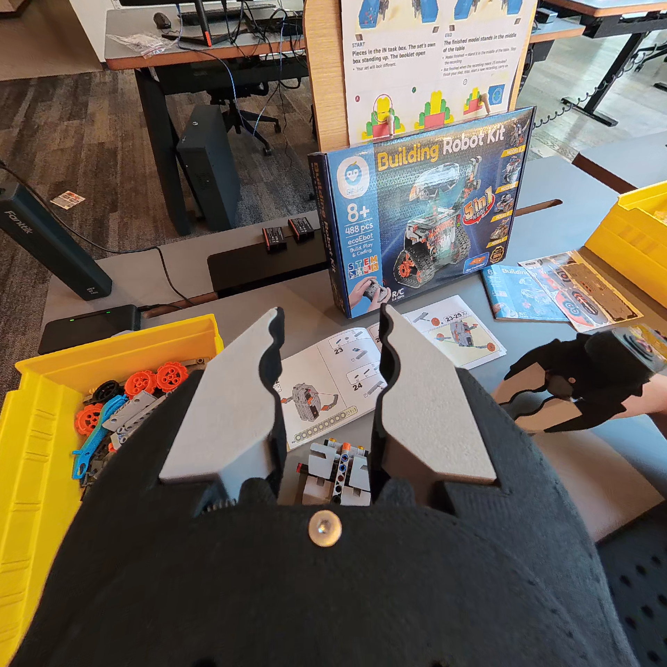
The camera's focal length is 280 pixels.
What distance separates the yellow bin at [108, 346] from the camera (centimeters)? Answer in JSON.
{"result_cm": 32.7}
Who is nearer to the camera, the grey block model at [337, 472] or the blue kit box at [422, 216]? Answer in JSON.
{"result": "grey block model"}
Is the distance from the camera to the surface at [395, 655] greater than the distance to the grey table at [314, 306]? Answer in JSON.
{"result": false}
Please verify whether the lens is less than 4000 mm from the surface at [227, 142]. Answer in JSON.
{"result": true}
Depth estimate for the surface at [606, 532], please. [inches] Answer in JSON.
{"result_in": 12.4}
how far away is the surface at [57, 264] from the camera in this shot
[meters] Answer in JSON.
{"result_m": 0.414}
